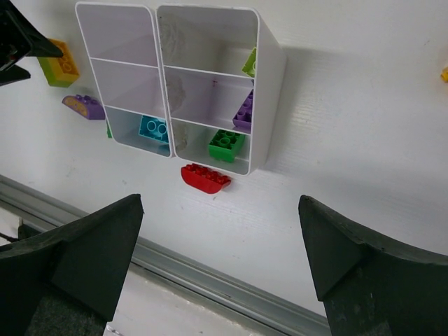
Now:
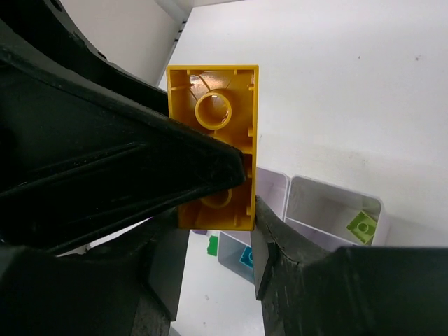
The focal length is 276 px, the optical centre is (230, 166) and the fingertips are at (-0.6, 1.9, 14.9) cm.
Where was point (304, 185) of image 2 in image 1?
[178, 19]
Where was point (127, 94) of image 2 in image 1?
out of view
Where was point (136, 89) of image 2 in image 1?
out of view
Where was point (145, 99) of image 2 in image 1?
out of view
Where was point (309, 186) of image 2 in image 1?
[185, 20]
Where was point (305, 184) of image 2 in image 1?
[178, 17]
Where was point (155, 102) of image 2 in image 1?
out of view
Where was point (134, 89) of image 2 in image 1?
out of view
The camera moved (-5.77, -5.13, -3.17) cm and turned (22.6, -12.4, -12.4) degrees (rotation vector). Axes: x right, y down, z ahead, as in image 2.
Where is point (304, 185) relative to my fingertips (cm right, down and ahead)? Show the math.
Same point in image 1: (178, 19)
Lens distortion: small
With the camera's turn undone = (178, 19) rotated by (-22.6, 12.4, 12.4) degrees = (259, 139)
Disparity in y = 139 - 185 = -46 px
Pixels from centre = 139 - 166 = -27 px
Depth = (focal length × move down - pixels from centre × move ahead) / disparity = (276 × (-5.13) - (-27) × (-3.17)) / (-46) = (-1415.88 - 85.59) / (-46) = -1501.47 / (-46) = 32.6 cm
Right of the camera = (x - centre x) × depth / focal length = (304 - 230) × 32.6 / 276 = 8.7 cm
Down from the camera = (y - centre y) × depth / focal length = (185 - 166) × 32.6 / 276 = 2.2 cm
Offset = (right, down, depth) - fingertips = (8.7, 2.2, 32.6) - (-0.6, 1.9, 14.9) = (9.3, 0.3, 17.7) cm
Between the fingers? no
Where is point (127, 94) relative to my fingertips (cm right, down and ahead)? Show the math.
Same point in image 1: out of view, so can't triangulate
Depth ≈ 13.6 cm
Right of the camera = (x - centre x) × depth / focal length = (127 - 230) × 13.6 / 276 = -5.1 cm
Down from the camera = (y - centre y) × depth / focal length = (94 - 166) × 13.6 / 276 = -3.5 cm
Offset = (right, down, depth) - fingertips = (-5.1, -3.5, 13.6) - (-0.6, 1.9, 14.9) = (-4.5, -5.4, -1.3) cm
Between the fingers? no
